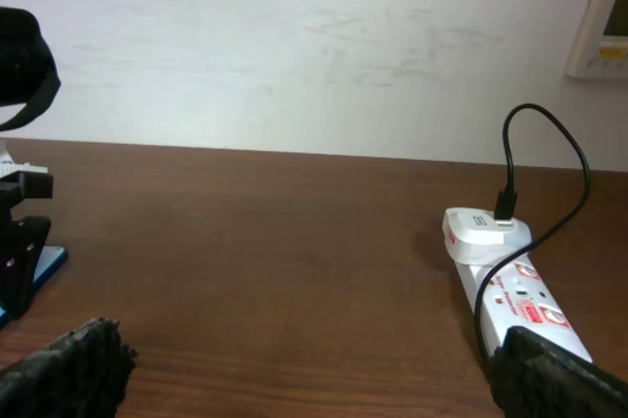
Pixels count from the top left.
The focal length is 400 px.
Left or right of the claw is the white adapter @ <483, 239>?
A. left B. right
B. right
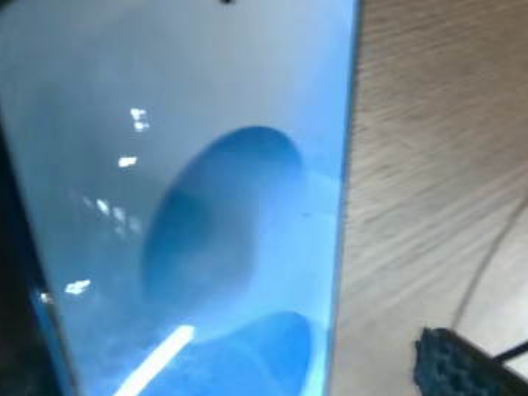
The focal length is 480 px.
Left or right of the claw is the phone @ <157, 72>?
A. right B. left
B. left
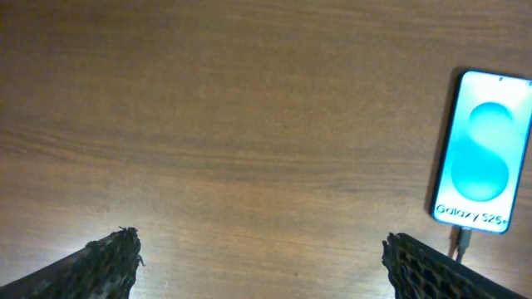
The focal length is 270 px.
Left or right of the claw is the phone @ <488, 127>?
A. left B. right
B. right
